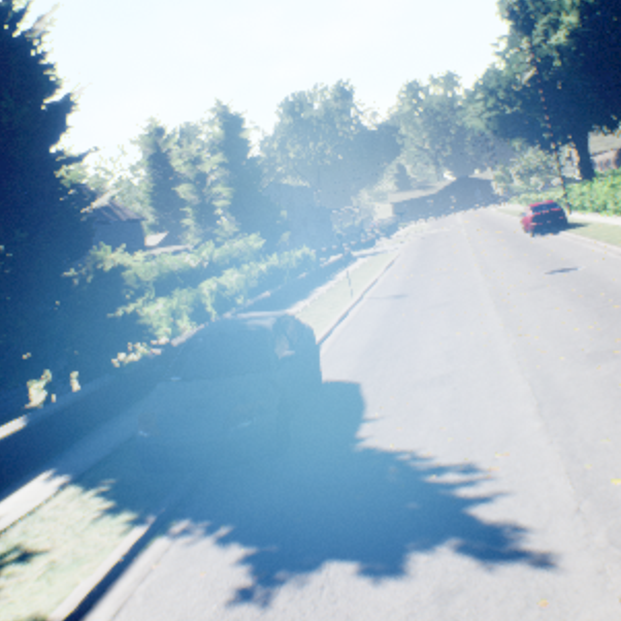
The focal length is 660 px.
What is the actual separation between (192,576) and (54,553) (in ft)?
6.10

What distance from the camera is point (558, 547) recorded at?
223 inches

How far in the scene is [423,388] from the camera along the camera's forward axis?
10934 mm

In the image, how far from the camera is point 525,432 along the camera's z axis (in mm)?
8197

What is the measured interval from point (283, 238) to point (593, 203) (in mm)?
29686

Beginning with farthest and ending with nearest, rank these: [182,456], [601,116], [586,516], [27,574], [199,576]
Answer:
[601,116] > [182,456] > [27,574] > [199,576] > [586,516]

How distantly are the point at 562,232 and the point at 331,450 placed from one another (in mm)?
27014

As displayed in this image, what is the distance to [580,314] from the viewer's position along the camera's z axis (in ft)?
45.2

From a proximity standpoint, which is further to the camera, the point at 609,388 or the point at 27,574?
the point at 609,388

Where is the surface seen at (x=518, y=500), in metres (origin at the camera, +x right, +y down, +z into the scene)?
(1.94, 1.70, 6.58)

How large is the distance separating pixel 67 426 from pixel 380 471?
21.7ft

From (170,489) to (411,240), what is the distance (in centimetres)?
5023

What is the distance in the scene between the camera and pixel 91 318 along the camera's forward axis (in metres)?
14.4

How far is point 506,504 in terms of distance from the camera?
655cm

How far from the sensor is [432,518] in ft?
21.6

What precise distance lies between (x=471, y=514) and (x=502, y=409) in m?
2.91

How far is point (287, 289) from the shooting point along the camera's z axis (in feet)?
92.0

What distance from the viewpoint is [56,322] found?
43.3 ft

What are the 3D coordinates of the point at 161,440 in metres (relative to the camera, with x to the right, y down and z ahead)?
(-1.88, 1.56, 8.69)

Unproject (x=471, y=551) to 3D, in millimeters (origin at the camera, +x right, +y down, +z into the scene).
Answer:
(1324, 1927, 5886)

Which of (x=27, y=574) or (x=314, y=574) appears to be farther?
(x=27, y=574)

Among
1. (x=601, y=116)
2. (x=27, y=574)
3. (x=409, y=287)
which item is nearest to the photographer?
(x=27, y=574)
